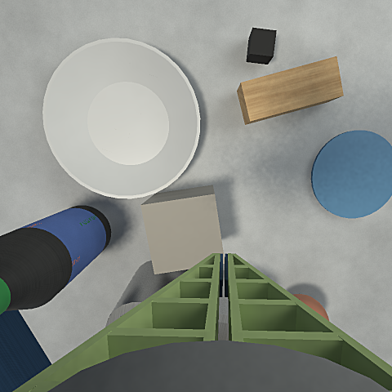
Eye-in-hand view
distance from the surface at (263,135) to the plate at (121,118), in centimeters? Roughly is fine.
15 cm
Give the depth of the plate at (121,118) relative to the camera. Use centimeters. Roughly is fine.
27 cm
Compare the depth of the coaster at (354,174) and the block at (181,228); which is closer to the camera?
the block
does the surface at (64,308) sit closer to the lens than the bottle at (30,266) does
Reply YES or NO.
NO
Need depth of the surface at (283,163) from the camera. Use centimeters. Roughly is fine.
27 cm
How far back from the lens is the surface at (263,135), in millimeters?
271 mm
